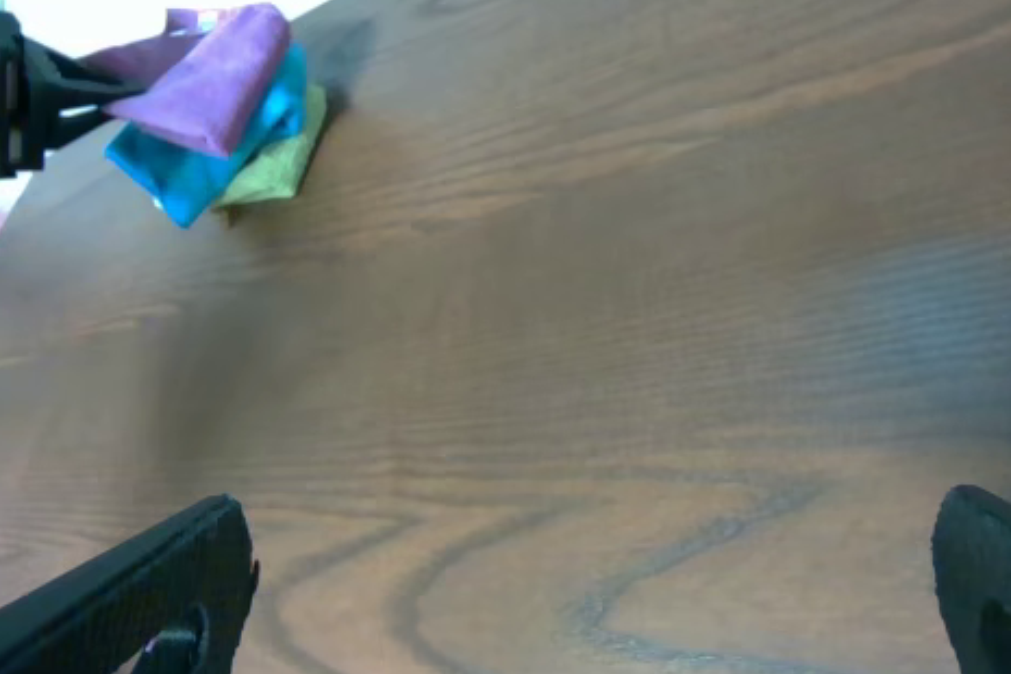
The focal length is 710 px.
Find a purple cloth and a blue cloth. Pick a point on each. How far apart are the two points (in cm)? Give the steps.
Purple cloth: at (205, 72), depth: about 49.9 cm
Blue cloth: at (185, 179), depth: about 54.1 cm
Offset in the image plane: about 7.9 cm
Depth offset = 54.1 - 49.9 = 4.2 cm
Straight-line distance = sqrt(offset in the image plane^2 + depth offset^2) = sqrt(7.9^2 + 4.2^2) = 8.9 cm
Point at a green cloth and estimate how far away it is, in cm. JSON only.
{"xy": [268, 179], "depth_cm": 54.2}
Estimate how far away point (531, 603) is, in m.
0.29
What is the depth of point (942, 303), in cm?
26.6
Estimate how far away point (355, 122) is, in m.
0.56
